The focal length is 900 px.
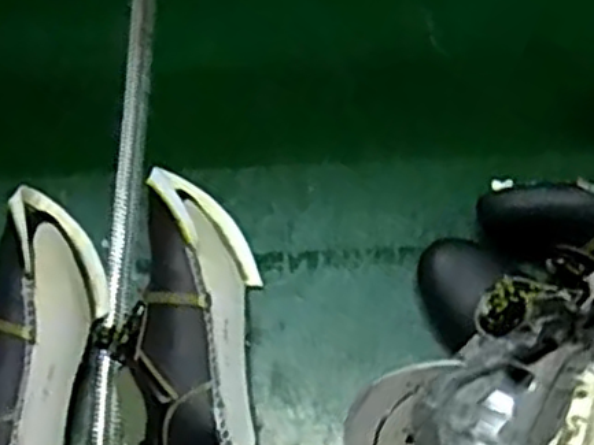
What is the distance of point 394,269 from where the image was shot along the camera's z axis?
91.4 centimetres

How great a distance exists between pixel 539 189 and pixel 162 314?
1.232 ft

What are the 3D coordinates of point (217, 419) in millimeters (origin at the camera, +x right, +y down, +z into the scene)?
(-68, 170, 782)

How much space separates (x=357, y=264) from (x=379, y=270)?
2.3 cm

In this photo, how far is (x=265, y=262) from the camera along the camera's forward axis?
3.048ft

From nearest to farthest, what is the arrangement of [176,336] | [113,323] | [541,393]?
[541,393] < [176,336] < [113,323]

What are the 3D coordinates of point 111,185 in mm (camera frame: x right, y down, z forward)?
(-195, -39, 967)

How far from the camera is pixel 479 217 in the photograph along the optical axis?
88.8 centimetres

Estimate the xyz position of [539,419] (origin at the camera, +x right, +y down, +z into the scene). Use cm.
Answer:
(8.1, 6.6, 29.6)

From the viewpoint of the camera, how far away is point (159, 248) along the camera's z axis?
855mm

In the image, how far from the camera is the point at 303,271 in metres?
0.925

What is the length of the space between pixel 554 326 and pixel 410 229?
2.040ft

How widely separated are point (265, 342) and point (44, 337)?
0.686 feet

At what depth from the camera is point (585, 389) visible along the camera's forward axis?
0.997 ft

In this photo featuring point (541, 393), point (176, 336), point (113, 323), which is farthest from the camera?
point (113, 323)

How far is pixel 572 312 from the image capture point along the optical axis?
309mm

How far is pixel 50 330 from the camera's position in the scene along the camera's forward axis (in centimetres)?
83.9

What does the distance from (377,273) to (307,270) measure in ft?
0.235

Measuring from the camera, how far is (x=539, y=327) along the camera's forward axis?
1.011 feet

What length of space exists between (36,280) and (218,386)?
0.198m

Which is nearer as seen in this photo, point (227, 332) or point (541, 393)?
point (541, 393)

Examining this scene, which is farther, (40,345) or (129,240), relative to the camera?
(129,240)
